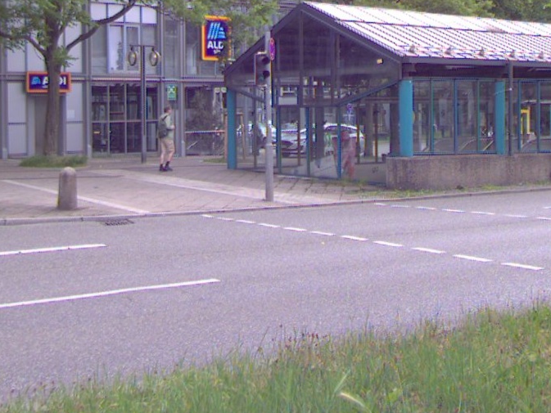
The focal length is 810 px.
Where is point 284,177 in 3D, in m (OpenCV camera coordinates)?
(0.20, -0.70, 19.88)

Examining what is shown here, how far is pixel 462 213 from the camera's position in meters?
13.1

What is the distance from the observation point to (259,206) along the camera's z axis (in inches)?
596

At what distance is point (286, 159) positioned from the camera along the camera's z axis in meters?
25.8

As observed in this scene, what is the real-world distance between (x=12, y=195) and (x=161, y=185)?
3752 mm

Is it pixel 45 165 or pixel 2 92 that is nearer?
pixel 45 165

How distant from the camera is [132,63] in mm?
32370

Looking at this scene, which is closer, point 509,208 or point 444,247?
point 444,247

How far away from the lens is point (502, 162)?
20.8 m

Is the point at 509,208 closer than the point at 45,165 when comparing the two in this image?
Yes

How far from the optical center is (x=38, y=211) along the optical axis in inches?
519

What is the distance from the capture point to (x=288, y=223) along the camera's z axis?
39.3ft

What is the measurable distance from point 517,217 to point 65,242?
687 cm

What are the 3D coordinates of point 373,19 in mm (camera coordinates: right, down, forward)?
(2542, -4669, 20672)

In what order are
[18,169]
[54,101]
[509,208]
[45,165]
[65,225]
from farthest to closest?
1. [54,101]
2. [45,165]
3. [18,169]
4. [509,208]
5. [65,225]

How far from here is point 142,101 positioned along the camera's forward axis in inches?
1080

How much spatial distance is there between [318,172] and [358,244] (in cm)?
1164

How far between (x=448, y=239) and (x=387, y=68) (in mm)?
9594

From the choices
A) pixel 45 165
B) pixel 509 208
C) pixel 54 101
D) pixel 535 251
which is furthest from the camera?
pixel 54 101

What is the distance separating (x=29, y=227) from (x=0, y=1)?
1472cm

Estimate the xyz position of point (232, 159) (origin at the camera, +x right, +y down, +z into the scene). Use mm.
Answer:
(-1299, -1357, 24213)

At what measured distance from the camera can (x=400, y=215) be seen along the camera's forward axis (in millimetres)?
13105

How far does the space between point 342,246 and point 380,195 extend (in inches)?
296
